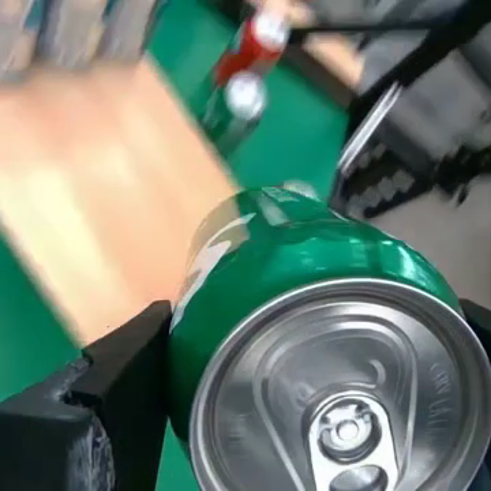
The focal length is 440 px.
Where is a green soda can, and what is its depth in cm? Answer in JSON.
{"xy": [330, 368], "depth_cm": 6.9}
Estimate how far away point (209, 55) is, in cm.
67.7
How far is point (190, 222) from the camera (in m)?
0.392
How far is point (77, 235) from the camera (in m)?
0.334
